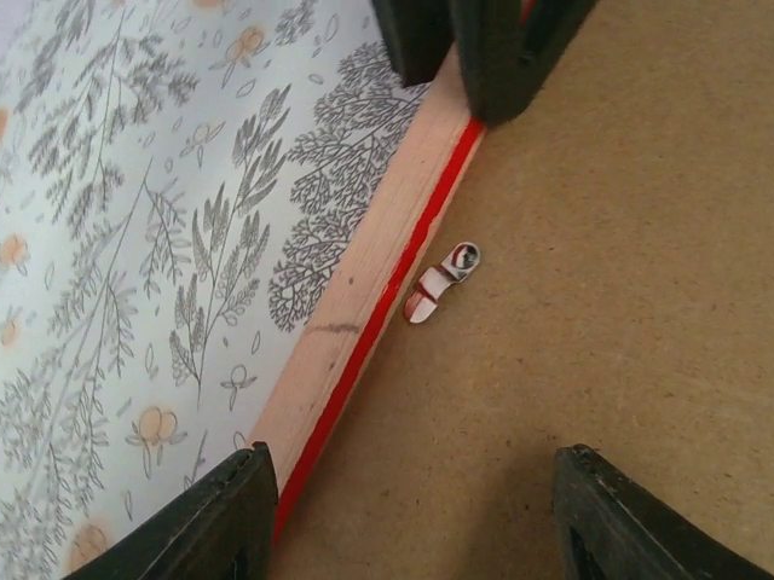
fingertip plane to the white clip at [444, 274] (millimetres) = 41
lateral gap to the white clip at [444, 274] (millimetres; positive means right) = 7
